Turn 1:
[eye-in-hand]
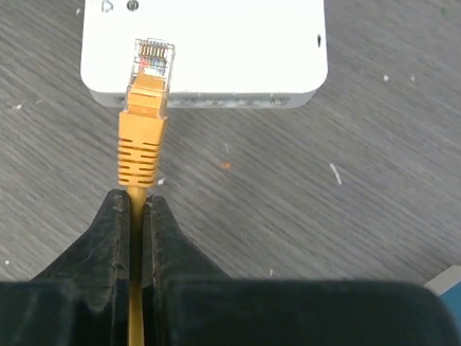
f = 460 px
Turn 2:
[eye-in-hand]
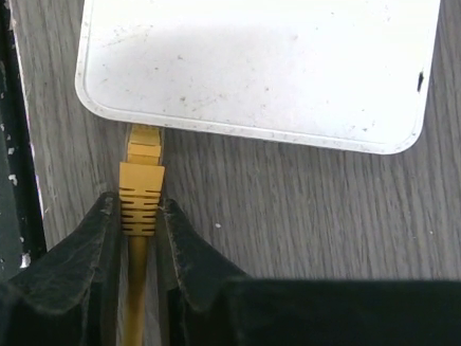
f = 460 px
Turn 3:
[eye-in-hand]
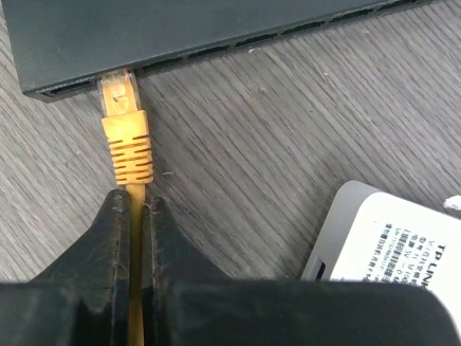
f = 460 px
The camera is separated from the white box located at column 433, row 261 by 13.0 centimeters.
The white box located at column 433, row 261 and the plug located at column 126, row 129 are 8.8 centimeters apart.
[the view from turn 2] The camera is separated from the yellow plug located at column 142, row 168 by 13.2 centimeters.
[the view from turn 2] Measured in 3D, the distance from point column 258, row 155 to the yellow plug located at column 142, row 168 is 4.4 centimeters.
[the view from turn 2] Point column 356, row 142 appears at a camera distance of 14.1 centimeters.
